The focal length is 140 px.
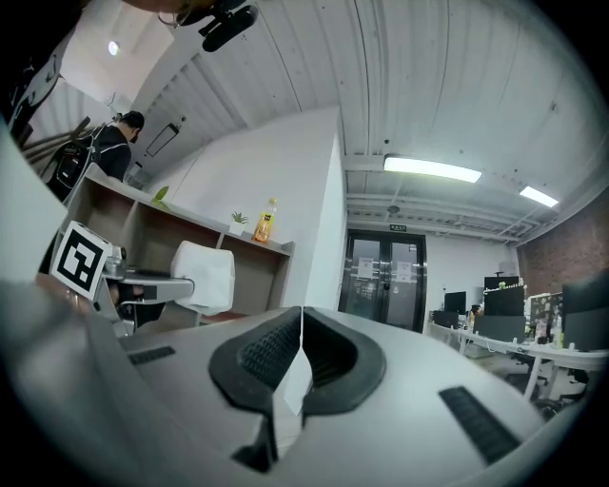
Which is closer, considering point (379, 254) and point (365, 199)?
point (365, 199)

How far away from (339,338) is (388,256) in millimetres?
3406

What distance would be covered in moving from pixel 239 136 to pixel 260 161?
0.932 meters

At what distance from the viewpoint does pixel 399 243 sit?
292.9 centimetres

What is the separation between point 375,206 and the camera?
8.798 feet

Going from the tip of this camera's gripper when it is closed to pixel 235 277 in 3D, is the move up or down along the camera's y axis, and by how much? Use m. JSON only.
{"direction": "down", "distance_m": 0.101}

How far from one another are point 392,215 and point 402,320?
7.206ft

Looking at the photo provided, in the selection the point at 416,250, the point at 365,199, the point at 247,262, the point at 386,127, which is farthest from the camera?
the point at 416,250

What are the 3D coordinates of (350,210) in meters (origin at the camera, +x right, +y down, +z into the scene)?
(1.002, -0.630, 3.012)

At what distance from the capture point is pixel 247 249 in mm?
588

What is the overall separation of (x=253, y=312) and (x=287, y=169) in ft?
3.000

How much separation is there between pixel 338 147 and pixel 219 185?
1.170 meters

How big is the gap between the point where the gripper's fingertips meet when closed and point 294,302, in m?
0.559

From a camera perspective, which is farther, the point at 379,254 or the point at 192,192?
the point at 379,254

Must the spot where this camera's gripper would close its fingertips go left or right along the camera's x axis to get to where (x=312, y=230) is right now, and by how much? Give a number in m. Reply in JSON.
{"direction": "right", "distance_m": 0.048}

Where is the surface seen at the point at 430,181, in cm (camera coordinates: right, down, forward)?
(188.4, -87.5, 165.5)

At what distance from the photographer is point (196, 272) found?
0.591ft

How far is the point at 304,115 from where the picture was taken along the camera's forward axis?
1.291 meters

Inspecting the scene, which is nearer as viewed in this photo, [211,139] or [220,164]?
[220,164]

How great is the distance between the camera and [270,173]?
100.8cm

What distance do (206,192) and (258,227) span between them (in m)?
1.111

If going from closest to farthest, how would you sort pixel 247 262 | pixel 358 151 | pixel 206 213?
1. pixel 247 262
2. pixel 206 213
3. pixel 358 151

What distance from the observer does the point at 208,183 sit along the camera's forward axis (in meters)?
1.288

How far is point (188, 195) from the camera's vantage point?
1.356 metres

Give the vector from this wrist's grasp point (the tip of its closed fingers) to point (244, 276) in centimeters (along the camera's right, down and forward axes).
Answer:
(-24.4, 10.0, 45.7)

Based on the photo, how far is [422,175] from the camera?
1635 mm

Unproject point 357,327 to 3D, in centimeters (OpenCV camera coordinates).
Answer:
(3.1, 5.2, 7.5)
